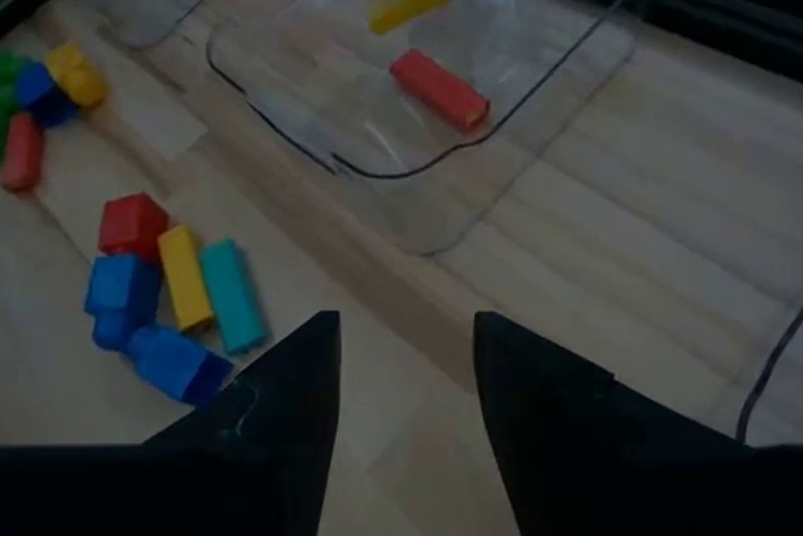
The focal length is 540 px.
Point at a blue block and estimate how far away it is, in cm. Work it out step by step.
Pixel: (228, 279)
Edge pixels: (211, 304), (255, 289)
Span in the image = √((255 - 211)² + (304 - 289)²) = 46 px
Physical span ≈ 2.9 cm
Distance = focal length × physical span / span in the image = 540 × 2.9 / 46 = 34.0 cm
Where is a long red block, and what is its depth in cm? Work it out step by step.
Pixel: (427, 80)
Edge pixels: (428, 105), (451, 73)
Span in the image = √((451 - 428)² + (105 - 73)²) = 39 px
Physical span ≈ 2.8 cm
Distance = focal length × physical span / span in the image = 540 × 2.8 / 39 = 38.8 cm
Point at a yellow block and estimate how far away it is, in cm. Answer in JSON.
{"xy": [180, 248], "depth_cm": 35.9}
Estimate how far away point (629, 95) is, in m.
0.344
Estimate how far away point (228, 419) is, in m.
0.063
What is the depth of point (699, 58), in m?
0.343
